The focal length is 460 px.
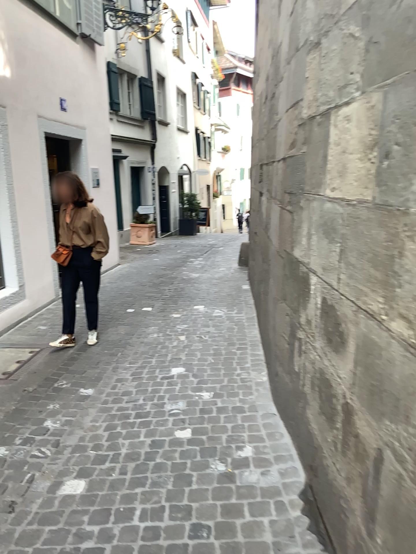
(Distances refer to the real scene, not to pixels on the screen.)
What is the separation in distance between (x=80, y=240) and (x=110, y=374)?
1239 millimetres

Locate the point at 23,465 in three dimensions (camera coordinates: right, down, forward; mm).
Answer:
(-999, 1061, 2510)

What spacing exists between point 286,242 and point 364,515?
1.53 m

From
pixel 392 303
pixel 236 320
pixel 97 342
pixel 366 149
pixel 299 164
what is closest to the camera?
pixel 392 303

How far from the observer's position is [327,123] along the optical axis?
194cm

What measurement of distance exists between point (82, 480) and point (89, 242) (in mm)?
2220

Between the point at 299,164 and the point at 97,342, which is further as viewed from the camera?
the point at 97,342

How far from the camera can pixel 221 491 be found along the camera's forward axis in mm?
2217

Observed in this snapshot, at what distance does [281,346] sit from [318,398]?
71cm

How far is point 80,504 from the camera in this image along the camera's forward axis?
86.1 inches

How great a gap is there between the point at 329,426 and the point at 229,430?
938 mm

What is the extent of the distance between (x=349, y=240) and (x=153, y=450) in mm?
1671

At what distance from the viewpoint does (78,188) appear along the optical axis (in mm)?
4203

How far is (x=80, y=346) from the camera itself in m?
4.20

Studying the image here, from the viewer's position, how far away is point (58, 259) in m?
4.17

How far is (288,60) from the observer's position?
2.65m

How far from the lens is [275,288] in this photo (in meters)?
2.88

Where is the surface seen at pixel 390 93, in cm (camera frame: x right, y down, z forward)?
(52, -51, 132)

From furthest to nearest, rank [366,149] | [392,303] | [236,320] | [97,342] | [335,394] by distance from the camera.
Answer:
1. [236,320]
2. [97,342]
3. [335,394]
4. [366,149]
5. [392,303]

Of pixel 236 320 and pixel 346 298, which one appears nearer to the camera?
pixel 346 298

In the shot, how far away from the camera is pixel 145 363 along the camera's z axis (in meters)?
3.85

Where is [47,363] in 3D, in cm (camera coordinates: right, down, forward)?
(-133, 77, 384)

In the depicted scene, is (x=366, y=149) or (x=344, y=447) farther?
(x=344, y=447)
